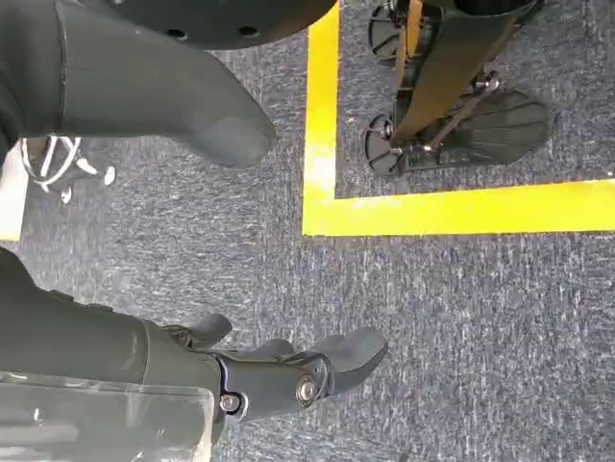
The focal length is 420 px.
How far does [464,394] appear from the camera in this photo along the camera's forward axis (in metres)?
0.593

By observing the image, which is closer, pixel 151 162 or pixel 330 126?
pixel 330 126

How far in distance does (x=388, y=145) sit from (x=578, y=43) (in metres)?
0.272

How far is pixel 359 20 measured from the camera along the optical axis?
742 mm

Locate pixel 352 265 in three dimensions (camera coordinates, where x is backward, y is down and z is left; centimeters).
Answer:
(-69.9, 5.7, -7.3)

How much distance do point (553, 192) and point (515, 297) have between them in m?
0.146

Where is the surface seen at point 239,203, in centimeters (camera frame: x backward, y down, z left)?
(-83.5, -5.5, 13.8)

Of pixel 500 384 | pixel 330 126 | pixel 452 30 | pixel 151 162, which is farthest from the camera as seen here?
pixel 151 162

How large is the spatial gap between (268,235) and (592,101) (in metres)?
0.525

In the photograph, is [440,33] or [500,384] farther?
[500,384]

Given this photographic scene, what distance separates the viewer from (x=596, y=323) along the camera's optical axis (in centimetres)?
53.1

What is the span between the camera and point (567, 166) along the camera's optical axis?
563mm

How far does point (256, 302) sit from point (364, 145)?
1.142 ft

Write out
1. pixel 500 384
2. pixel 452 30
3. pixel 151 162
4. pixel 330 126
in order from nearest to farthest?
pixel 452 30, pixel 500 384, pixel 330 126, pixel 151 162

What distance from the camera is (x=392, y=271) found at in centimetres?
66.5

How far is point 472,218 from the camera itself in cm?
61.5

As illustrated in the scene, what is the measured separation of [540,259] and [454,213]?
126 mm

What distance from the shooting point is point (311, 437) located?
699 mm

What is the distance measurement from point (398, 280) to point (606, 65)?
1.266ft

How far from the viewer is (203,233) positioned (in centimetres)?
87.4

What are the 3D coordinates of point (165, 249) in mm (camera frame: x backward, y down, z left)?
(-925, 43, 323)

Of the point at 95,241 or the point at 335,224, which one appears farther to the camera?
the point at 95,241

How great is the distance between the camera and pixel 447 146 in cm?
63.1
